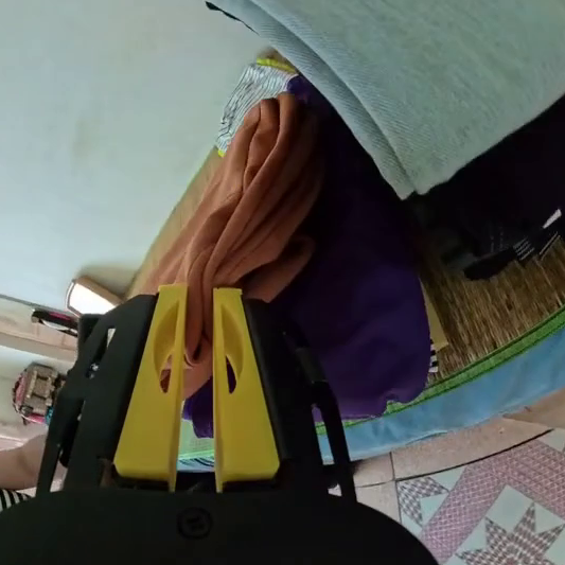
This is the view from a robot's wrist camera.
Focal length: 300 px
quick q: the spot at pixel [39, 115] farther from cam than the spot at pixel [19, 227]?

No

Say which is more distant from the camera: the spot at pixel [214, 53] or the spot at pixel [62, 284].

The spot at pixel [62, 284]

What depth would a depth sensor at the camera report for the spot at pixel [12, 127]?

70.0cm

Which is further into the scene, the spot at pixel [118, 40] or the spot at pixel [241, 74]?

The spot at pixel [241, 74]

